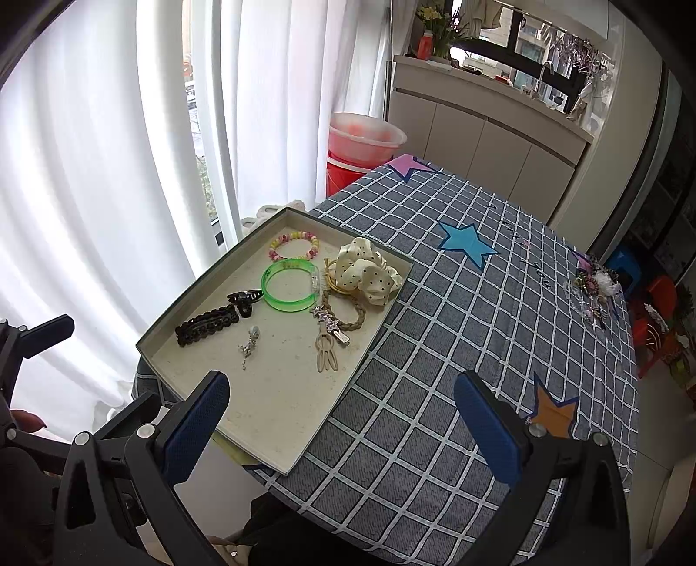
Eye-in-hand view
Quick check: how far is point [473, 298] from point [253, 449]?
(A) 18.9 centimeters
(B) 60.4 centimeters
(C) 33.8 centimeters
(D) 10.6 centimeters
C
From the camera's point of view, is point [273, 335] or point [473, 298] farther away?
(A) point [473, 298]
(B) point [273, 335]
A
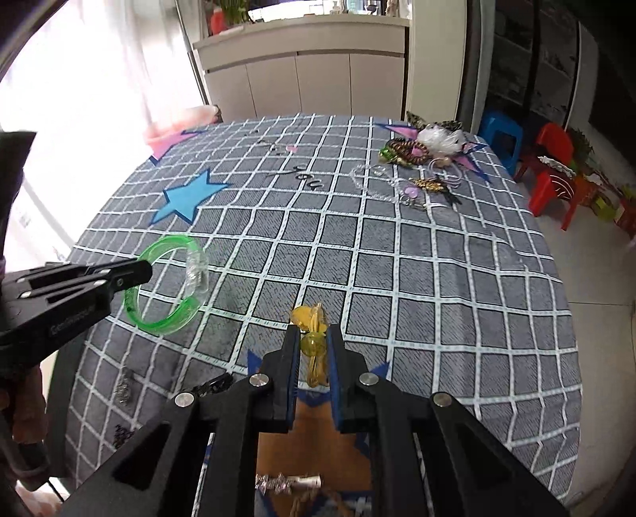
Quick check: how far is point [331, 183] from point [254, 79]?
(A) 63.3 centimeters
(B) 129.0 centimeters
B
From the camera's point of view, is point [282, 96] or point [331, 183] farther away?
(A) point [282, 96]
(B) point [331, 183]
A
